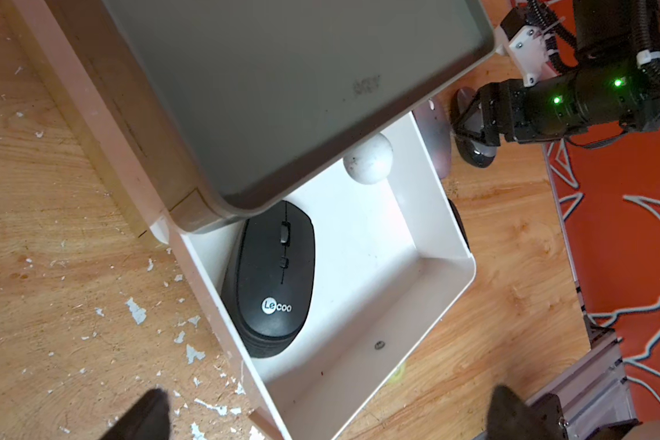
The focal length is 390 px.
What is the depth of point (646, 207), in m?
0.621
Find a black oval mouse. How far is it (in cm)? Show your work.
Location: (269, 274)
Edges: (226, 268), (312, 289)
Size in the image = sqrt((312 - 226)^2 + (289 - 268)^2) = 89 px
Real size ≈ 5.9 cm
Distance from the camera = focal length * real size / size in the image = 390 * 5.9 / 89 = 25.9 cm
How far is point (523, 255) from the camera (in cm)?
57.9
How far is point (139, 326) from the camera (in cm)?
30.1
